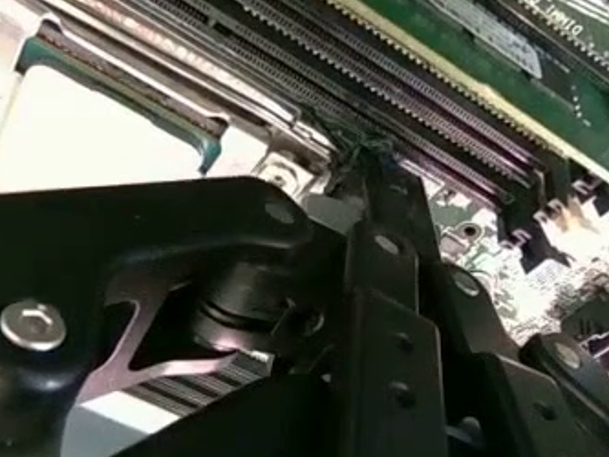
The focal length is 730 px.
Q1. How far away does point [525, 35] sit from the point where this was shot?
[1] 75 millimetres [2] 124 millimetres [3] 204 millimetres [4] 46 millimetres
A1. [2] 124 millimetres

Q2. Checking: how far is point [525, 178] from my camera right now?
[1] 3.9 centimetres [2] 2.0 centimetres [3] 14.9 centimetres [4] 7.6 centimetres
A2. [3] 14.9 centimetres

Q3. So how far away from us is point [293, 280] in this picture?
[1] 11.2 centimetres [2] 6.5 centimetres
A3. [1] 11.2 centimetres

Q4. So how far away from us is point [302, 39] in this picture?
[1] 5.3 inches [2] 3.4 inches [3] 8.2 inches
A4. [1] 5.3 inches

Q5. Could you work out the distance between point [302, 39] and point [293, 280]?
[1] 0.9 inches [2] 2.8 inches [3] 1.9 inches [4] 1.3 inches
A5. [3] 1.9 inches

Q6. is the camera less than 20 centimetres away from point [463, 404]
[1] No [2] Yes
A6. [2] Yes

